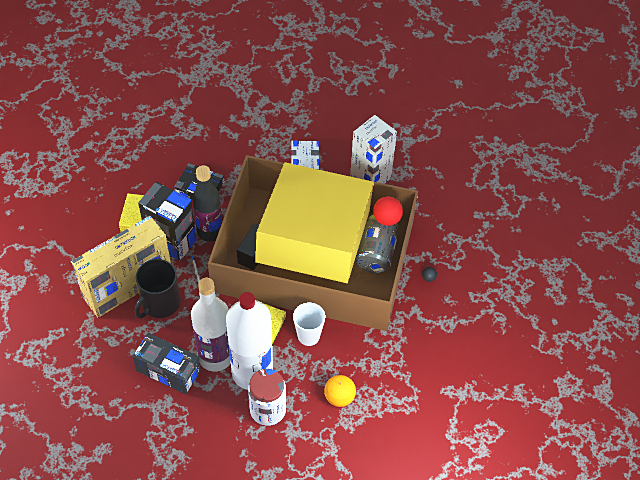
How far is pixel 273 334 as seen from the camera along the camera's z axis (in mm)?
2331

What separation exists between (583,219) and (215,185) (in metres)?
0.865

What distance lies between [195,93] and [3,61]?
0.505 meters

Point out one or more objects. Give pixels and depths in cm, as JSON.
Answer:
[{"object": "jar", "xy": [376, 246], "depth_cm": 239.1}]

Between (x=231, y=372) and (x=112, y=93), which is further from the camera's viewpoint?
(x=112, y=93)

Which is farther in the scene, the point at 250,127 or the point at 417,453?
the point at 250,127

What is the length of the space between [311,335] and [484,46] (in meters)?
0.994

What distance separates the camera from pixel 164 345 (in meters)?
2.262

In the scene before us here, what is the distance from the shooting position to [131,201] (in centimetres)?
250.0

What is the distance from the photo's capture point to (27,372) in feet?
7.545

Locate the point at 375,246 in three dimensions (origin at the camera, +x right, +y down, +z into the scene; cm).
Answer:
(12.2, 1.4, 239.1)

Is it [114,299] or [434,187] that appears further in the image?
[434,187]

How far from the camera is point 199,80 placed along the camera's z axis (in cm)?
274.9

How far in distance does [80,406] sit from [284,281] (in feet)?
1.633

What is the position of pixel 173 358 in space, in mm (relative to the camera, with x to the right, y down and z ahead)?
(-303, 245, 2246)

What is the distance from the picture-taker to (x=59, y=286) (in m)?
2.415

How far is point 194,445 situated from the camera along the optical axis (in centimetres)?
221.9

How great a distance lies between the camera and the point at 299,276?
7.998 ft
